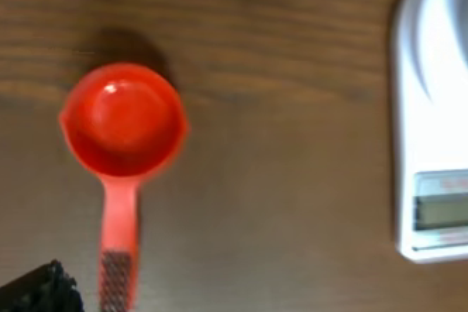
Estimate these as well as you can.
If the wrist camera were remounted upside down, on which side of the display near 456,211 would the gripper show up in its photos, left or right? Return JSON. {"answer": "right"}
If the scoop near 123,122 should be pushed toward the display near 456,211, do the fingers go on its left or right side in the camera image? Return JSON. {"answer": "left"}
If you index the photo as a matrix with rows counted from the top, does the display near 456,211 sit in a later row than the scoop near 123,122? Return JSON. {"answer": "yes"}
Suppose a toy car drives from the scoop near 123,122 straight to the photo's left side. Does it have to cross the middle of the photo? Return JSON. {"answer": "no"}
